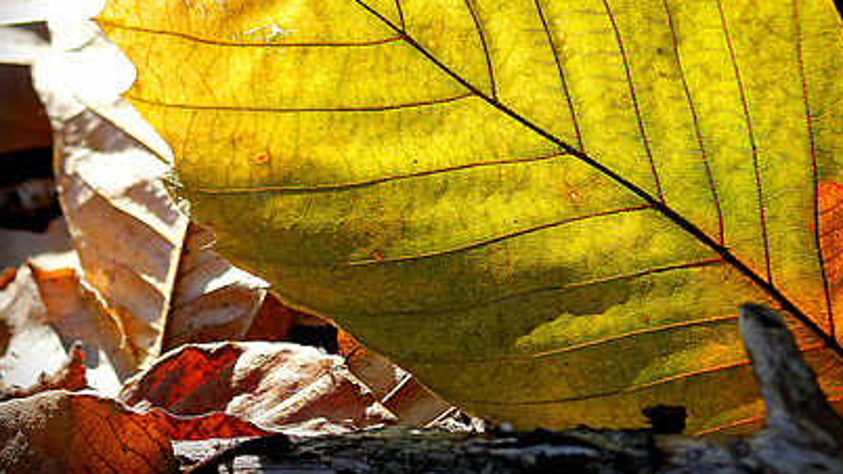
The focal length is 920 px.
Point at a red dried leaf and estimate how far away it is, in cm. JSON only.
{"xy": [261, 386], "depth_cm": 10.3}
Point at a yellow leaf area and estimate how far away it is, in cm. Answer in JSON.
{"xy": [579, 154], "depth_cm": 7.2}
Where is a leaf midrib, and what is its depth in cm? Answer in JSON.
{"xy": [533, 128], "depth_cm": 7.2}
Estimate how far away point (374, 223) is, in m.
0.073
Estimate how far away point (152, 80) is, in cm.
7.2
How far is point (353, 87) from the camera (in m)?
0.073
